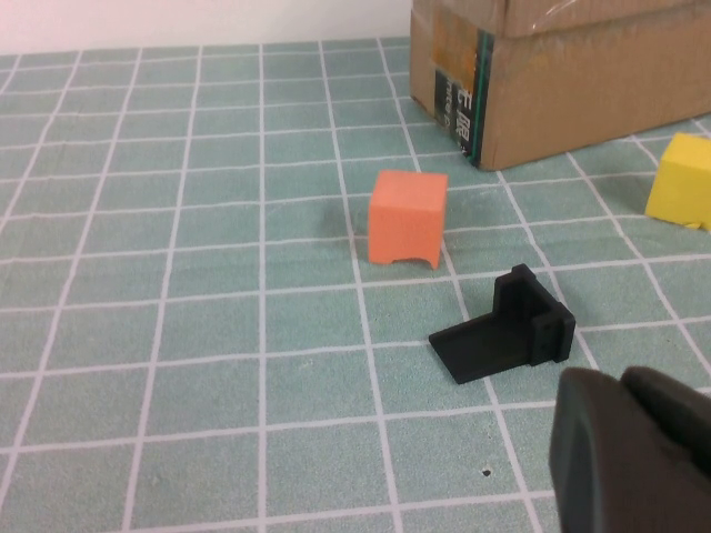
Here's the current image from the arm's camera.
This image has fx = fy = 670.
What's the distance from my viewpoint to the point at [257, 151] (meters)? Around 0.439 meters
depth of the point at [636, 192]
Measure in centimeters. Around 39.3 centimeters
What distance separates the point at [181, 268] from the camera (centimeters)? Around 35.3 centimeters
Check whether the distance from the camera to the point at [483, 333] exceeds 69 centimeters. Nope
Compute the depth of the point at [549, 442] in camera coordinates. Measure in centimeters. Around 26.7 centimeters
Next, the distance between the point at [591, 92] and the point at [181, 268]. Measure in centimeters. Around 25.7 centimeters
